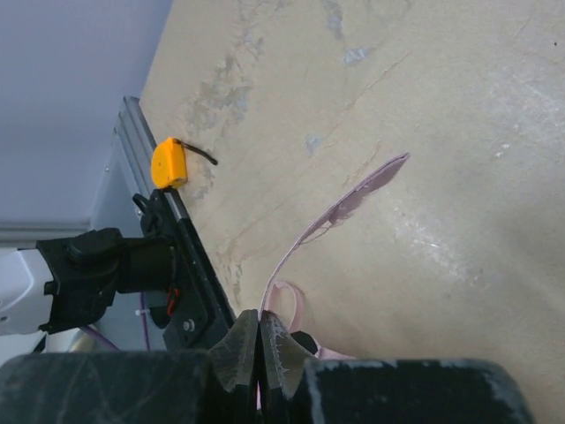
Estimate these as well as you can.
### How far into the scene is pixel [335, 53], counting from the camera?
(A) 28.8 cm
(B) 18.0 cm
A

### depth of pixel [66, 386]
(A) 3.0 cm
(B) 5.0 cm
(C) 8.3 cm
A

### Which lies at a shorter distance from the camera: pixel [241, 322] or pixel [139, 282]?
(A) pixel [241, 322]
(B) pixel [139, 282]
A

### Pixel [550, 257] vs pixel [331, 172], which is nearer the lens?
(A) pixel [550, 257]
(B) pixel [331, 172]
A

